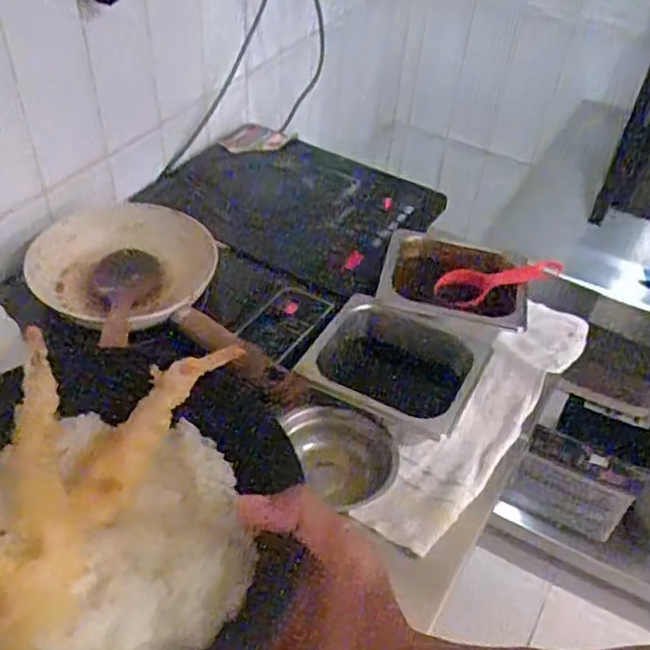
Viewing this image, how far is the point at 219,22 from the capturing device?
999 millimetres

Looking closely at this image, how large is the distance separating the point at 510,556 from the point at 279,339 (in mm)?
936

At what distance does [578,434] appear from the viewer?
1.257 meters

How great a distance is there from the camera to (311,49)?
3.803 feet

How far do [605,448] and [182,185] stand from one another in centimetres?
87.6

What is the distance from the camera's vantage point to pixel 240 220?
101.6 cm

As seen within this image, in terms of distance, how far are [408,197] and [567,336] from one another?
0.927 feet

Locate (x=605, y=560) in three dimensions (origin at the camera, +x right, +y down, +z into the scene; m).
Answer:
(0.569, 0.476, 1.347)

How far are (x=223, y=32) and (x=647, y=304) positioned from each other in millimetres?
705

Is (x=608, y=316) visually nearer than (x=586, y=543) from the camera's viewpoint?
Yes

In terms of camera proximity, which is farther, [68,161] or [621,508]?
[621,508]

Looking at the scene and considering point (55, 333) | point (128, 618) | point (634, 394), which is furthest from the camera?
point (634, 394)

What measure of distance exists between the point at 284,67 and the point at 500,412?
0.741 m

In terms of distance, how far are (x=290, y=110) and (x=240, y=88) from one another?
9.90 inches

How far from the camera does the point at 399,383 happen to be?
78.0 centimetres

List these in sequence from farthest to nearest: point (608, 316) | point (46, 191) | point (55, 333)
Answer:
point (608, 316) → point (46, 191) → point (55, 333)

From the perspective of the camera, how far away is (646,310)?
954mm

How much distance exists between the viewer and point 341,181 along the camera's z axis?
3.088ft

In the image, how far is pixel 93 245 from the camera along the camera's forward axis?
0.801m

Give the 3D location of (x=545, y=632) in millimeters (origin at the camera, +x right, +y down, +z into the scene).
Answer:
(505, 705, 1508)

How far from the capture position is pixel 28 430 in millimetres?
320

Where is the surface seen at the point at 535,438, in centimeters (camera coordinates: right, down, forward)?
(39.1, 21.1, 125.4)

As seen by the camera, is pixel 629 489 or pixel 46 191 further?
pixel 629 489
